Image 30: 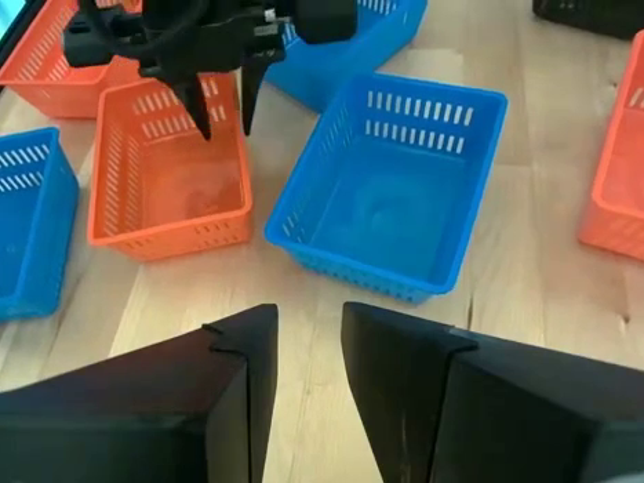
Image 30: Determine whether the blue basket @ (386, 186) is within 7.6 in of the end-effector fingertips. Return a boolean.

false

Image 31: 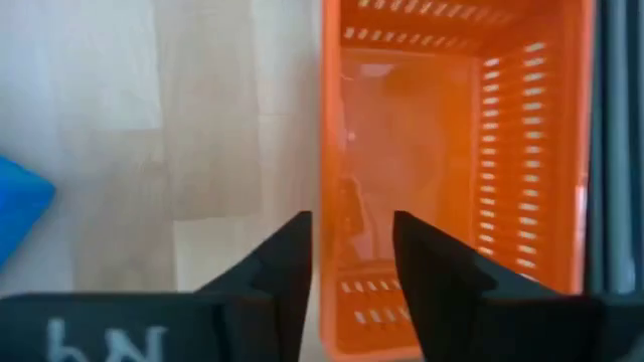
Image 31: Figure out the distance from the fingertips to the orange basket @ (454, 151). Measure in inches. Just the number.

4.0

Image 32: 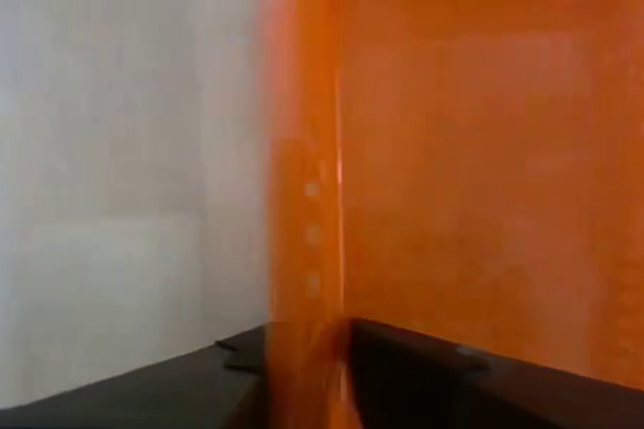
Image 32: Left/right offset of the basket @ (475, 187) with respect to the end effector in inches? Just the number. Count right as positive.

1.4

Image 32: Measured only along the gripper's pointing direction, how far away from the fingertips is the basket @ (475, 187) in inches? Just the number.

0.4

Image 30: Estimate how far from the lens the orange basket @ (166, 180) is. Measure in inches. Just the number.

15.6

